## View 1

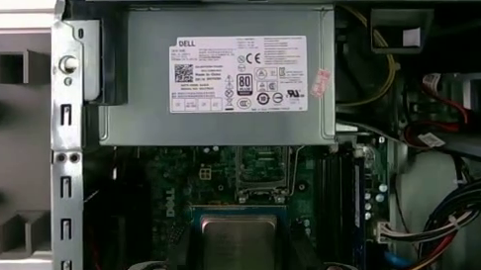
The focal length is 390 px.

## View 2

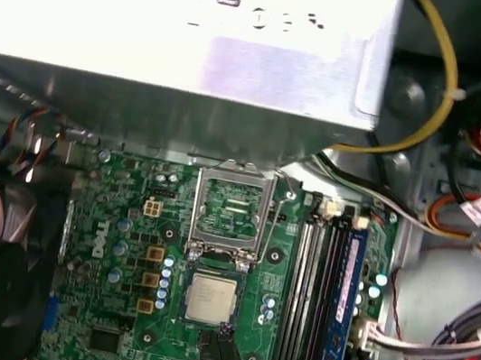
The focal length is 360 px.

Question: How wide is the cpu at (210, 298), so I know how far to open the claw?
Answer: around 1.3 inches

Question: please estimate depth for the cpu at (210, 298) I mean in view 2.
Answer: around 9.7 inches

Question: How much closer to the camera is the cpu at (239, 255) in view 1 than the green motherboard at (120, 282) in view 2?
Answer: 3.9 inches

